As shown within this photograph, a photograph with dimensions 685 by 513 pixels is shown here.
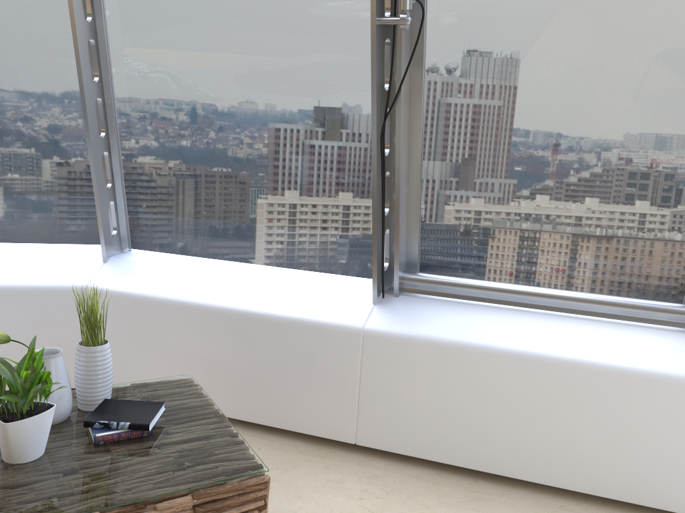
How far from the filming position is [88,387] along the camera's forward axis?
7.08ft

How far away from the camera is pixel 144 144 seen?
3.32 m

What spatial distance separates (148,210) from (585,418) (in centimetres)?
258

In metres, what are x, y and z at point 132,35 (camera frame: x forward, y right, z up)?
(3.06, -1.08, 1.14)

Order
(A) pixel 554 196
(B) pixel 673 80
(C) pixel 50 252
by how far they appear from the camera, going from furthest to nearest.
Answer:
(C) pixel 50 252 → (A) pixel 554 196 → (B) pixel 673 80

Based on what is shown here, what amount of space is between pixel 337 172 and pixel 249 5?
2.92 ft

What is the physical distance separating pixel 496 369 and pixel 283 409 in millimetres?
1050

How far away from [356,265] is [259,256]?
23.1 inches

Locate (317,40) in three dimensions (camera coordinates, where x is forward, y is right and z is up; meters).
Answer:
(2.77, -0.12, 1.01)

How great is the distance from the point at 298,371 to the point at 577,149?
64.2 inches

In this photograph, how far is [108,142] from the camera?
333 cm

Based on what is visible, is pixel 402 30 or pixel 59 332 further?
pixel 59 332

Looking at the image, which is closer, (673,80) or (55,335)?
(673,80)

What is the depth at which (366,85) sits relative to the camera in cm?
278

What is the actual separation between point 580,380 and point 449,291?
0.73m

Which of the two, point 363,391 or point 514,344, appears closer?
point 514,344

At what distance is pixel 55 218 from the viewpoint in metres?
3.52

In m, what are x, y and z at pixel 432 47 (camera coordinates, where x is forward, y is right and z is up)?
(2.62, 0.40, 0.92)

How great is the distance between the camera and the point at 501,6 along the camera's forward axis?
2467 millimetres

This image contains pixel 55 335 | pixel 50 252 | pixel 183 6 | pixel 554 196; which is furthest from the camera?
pixel 50 252

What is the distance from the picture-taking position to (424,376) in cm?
267

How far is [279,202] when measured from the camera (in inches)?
126

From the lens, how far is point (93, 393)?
2.17 metres
